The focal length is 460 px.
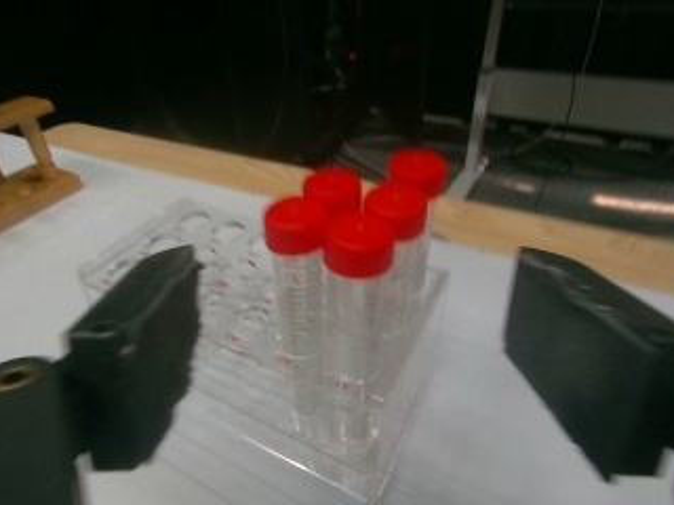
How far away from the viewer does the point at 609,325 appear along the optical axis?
0.07 m

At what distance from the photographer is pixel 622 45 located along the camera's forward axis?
155.2cm

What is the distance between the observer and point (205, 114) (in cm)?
155.0

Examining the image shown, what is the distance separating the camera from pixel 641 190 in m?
1.60

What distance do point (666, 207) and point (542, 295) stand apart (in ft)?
5.75

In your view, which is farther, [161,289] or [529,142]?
[529,142]

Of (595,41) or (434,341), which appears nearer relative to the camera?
(434,341)

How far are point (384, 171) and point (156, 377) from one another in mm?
1760

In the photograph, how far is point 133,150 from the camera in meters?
0.54

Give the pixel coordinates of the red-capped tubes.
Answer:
(348, 295)

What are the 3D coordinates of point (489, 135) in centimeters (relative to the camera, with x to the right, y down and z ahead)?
(64.4, -49.7, 199.0)

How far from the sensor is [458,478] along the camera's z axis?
20.3 centimetres

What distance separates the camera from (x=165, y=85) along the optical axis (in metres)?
1.48

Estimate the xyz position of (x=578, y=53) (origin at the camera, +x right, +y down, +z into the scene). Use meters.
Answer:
(0.798, -0.662, 1.568)

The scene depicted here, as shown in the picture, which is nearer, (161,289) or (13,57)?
(161,289)

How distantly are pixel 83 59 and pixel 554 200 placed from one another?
62.10 inches

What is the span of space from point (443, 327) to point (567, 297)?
0.20 m

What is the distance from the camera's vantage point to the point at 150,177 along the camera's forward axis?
44.0 cm
